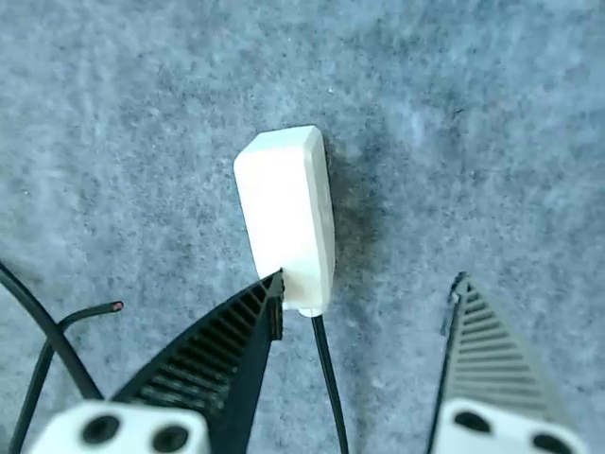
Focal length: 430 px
point x=29, y=130 depth estimate = 0.143 m
point x=551, y=27 depth estimate = 0.112 m
point x=389, y=334 depth estimate = 0.153 m
